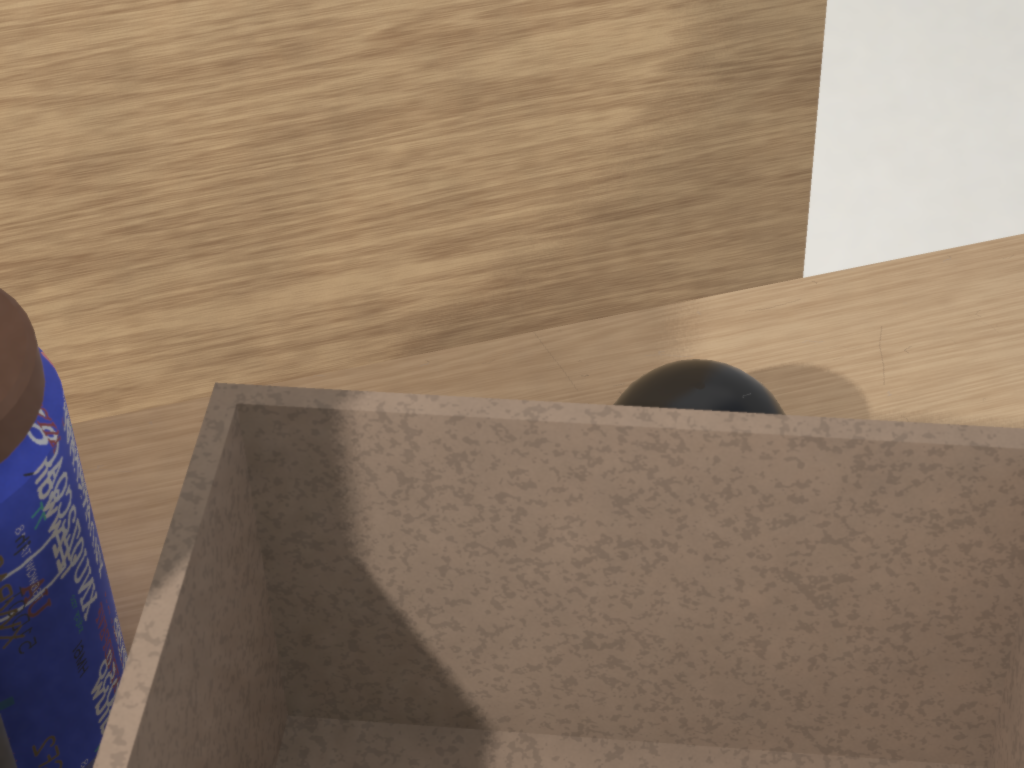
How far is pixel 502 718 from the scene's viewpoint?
1.822 ft

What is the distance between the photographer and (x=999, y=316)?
681 mm

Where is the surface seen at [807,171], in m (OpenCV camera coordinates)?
(0.145, -0.105, 1.024)

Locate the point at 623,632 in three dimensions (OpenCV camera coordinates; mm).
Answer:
(28, 63, 526)

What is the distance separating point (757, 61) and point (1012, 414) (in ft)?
1.191

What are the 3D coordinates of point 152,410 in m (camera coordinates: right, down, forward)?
(-0.114, 0.008, 0.659)

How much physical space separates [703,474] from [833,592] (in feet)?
0.165

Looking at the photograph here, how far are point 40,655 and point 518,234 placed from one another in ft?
1.712

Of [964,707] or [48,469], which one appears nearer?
[48,469]

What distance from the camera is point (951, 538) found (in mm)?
489

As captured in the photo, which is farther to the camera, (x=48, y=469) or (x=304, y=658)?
(x=304, y=658)

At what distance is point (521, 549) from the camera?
20.03 inches

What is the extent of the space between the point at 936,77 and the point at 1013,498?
1.704 metres

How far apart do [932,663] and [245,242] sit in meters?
0.515

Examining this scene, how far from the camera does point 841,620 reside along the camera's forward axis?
0.513 metres

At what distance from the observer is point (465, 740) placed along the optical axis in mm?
557

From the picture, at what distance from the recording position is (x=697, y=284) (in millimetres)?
1054

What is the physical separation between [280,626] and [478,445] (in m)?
0.089

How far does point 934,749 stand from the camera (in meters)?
0.544

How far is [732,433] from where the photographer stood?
474mm
